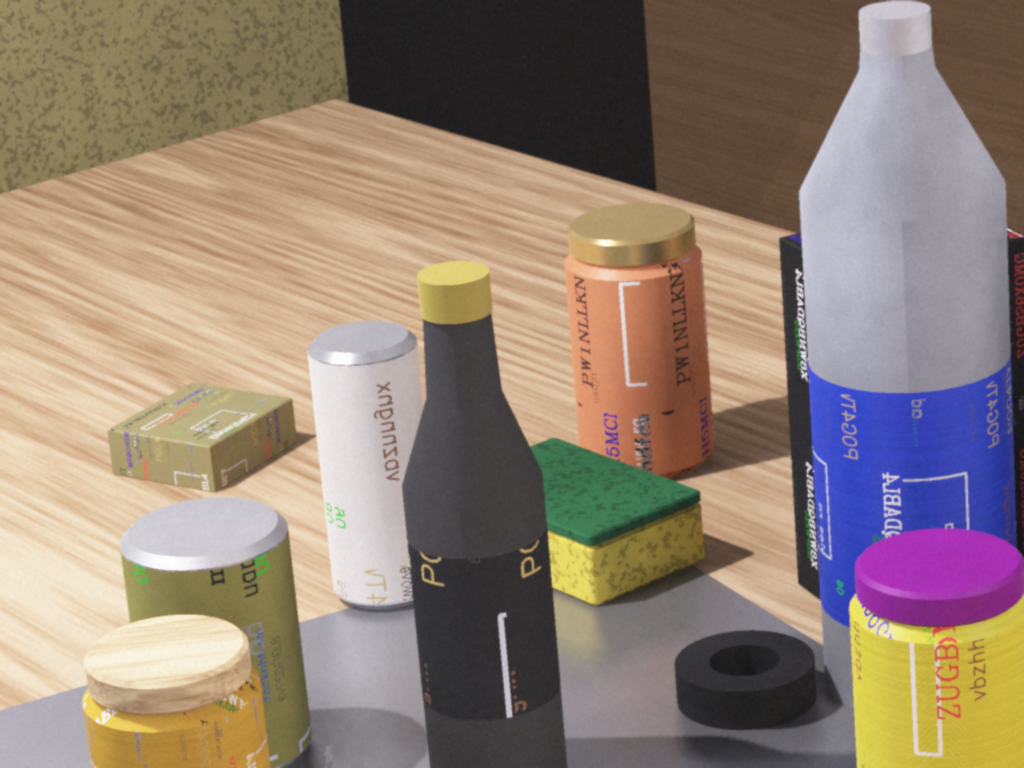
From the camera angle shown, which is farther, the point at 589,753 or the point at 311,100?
the point at 311,100

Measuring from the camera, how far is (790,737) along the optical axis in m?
1.458

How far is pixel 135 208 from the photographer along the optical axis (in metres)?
2.276

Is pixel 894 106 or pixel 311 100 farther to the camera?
pixel 311 100

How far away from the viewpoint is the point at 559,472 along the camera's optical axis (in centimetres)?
166.8

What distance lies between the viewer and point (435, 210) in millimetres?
2216

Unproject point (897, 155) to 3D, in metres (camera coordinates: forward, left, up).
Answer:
(1.385, -0.161, 0.096)

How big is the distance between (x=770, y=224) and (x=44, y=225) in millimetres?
2627

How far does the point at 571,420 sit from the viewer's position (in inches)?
72.34

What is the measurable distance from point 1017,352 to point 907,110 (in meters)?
0.191

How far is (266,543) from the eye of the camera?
1433 mm

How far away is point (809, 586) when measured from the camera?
1.597 m

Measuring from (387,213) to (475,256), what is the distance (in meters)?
0.121

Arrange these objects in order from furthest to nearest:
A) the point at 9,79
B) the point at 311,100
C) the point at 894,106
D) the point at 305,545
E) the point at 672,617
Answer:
1. the point at 311,100
2. the point at 9,79
3. the point at 305,545
4. the point at 672,617
5. the point at 894,106

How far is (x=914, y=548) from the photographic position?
136.3cm

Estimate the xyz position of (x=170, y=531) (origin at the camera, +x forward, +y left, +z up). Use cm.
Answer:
(144.9, 14.9, -6.5)

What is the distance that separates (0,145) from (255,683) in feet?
3.396

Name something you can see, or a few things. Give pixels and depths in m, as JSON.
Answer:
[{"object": "jar", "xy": [939, 651], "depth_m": 1.324}]
